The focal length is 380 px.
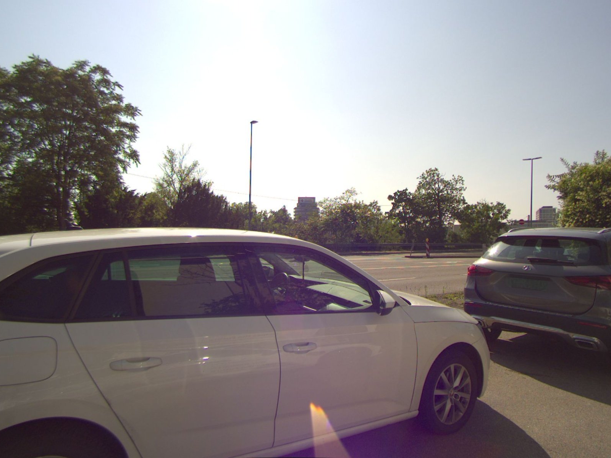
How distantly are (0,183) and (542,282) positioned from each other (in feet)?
94.7

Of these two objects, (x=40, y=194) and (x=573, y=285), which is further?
(x=40, y=194)

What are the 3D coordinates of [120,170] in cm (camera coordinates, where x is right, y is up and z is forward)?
(-1352, 412, 2686)

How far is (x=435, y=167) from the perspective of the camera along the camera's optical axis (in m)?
50.6

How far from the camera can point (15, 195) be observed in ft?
82.5

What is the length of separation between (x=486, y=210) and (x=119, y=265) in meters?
63.3

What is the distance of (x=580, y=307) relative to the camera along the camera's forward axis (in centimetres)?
413

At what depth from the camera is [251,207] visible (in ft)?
102

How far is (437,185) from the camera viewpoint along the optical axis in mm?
49244

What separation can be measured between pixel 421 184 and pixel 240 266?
5036 centimetres

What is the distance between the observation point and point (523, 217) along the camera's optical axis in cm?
4322

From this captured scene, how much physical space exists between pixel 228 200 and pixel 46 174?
1457 cm

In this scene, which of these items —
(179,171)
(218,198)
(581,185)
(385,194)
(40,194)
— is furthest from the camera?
(385,194)

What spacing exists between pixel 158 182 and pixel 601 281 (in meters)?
30.0

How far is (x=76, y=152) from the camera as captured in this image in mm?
24188

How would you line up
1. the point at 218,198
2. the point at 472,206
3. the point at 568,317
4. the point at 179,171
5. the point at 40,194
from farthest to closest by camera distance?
the point at 472,206 → the point at 218,198 → the point at 179,171 → the point at 40,194 → the point at 568,317

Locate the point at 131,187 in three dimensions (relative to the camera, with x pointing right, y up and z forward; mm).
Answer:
(-13922, 3209, 29438)

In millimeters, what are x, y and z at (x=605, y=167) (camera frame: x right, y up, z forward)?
(8764, 1732, 11384)

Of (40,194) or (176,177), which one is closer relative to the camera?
(40,194)

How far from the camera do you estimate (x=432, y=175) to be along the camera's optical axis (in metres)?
50.3

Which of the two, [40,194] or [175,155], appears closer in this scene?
[40,194]

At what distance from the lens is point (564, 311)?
4.24 meters

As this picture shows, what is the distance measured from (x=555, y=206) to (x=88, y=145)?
26.1 m
